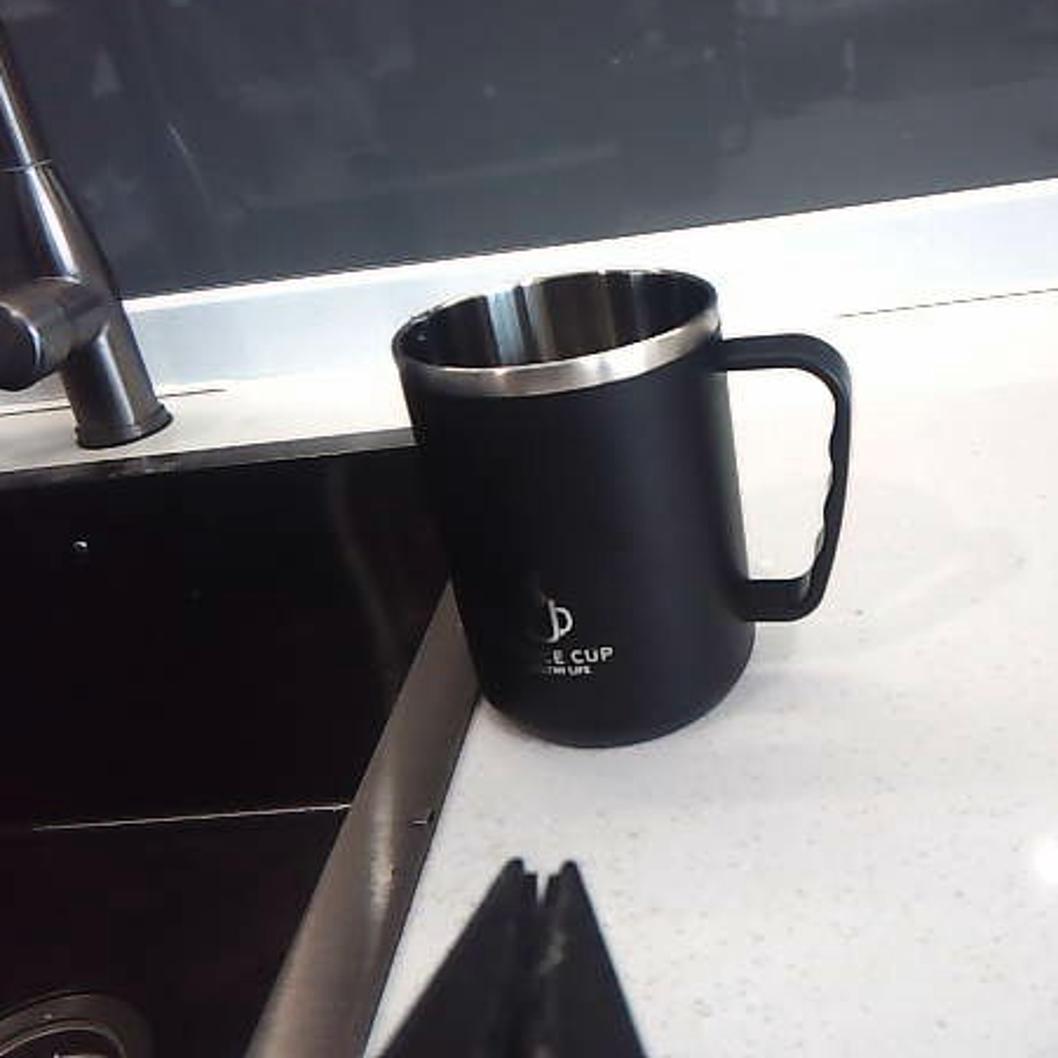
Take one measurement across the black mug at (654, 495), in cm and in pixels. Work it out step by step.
Physical size ~ 12.6 cm
Edge pixels: (597, 274), (709, 708)
Size in the image = sqrt((709 - 597)**2 + (708 - 274)**2) = 448 px
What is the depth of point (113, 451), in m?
0.55
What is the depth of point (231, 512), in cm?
50.2
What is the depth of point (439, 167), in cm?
59.1
